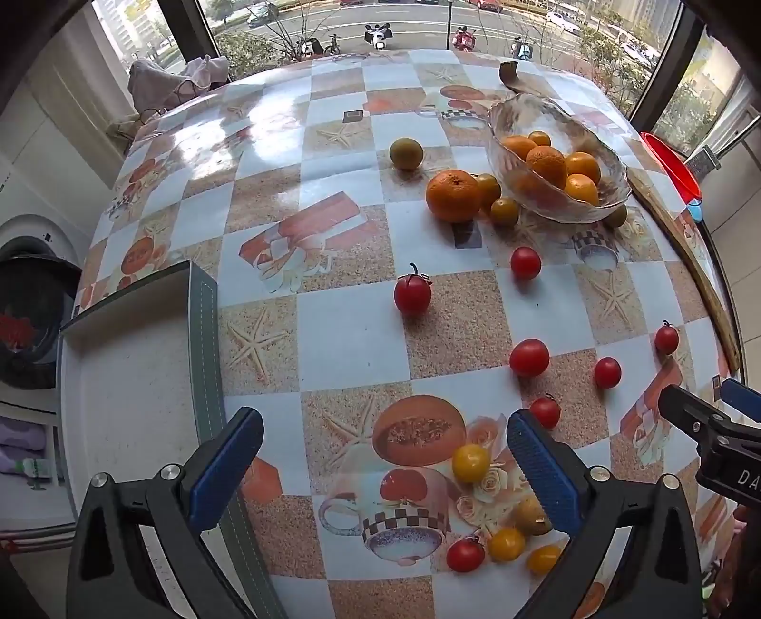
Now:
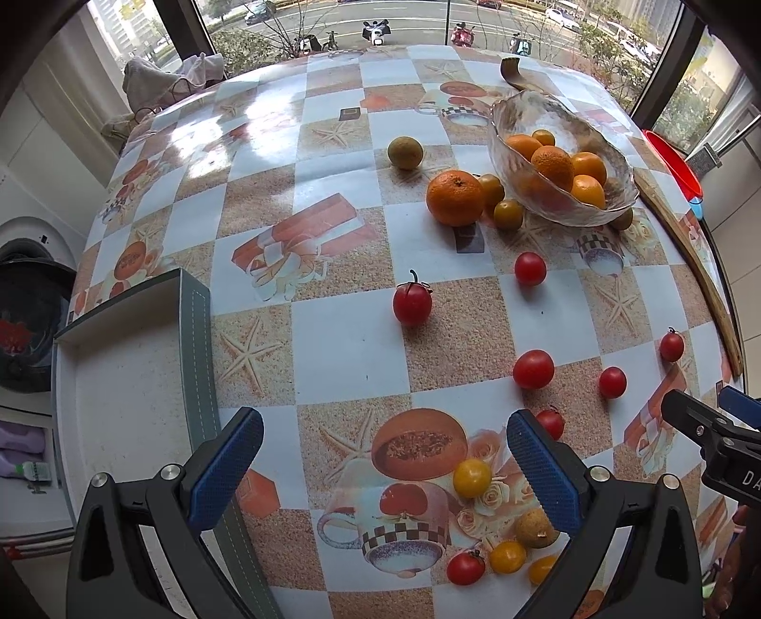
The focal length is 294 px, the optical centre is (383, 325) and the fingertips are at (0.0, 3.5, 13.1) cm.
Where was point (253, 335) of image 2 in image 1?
[259, 326]
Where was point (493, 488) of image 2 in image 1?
[492, 475]
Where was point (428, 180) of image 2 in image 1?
[428, 179]
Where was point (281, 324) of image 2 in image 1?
[287, 314]
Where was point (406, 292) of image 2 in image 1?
[407, 283]
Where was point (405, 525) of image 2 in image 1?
[406, 511]
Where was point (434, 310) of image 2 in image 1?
[433, 301]
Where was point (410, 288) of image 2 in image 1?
[410, 279]
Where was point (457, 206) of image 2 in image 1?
[455, 204]
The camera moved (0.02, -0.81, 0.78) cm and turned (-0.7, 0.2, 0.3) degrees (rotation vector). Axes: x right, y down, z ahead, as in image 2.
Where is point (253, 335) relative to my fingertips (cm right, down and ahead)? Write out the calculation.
Match in image 1: (259, 326)
Lens distortion: too large to triangulate
Depth: about 17.5 cm
Right of the camera: about -8.3 cm
Down from the camera: about 0.7 cm
From the fingertips = (right, down, depth) - fingertips = (-8.3, 0.7, 17.5) - (0.0, 3.5, 13.1) = (-8.3, -2.8, 4.4) cm
Between the fingers? no
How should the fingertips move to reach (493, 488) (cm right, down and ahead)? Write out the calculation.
Match in image 1: (492, 475)
Lens distortion: too large to triangulate
Depth: about 14.2 cm
Right of the camera: about 6.4 cm
Down from the camera: about 9.4 cm
From the fingertips = (right, down, depth) - fingertips = (6.4, 9.4, 14.2) - (0.0, 3.5, 13.1) = (6.4, 5.9, 1.1) cm
Between the fingers? no
